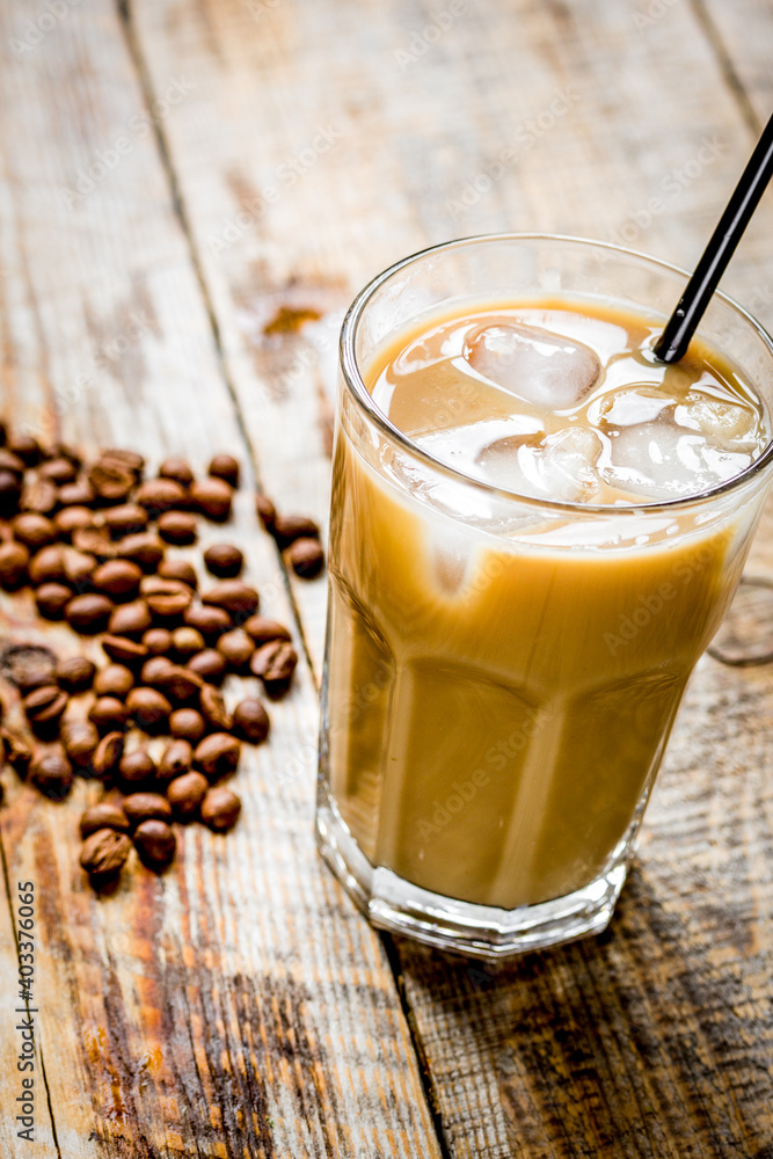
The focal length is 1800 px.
<question>does the ice cube @ (533, 363) exceed 7 inches in distance from the camera
Return a boolean.</question>
<answer>True</answer>
<question>What's the depth of the glass base @ (465, 916) in this frame? Tell me briefly.</question>
<answer>Roughly 15.4 inches from the viewpoint.</answer>
<question>Estimate the distance from the camera to the spot at pixel (26, 316). Tell me briefly.</question>
<answer>20.3 inches, roughly.</answer>
<question>Taking depth into account, what's the distance between the glass base @ (465, 916) and the ice cube @ (533, 363)? Answer in a sentence.</question>
<answer>The distance is about 4.8 inches.</answer>
<question>What's the extra depth of the spot at pixel (225, 467) beyond the spot at pixel (598, 810)? Tell me briefly.</question>
<answer>3.7 inches farther.</answer>
<question>Give me the depth of the spot at pixel (329, 896). Answer in a sentence.</question>
<answer>It's roughly 15.8 inches from the lens.</answer>
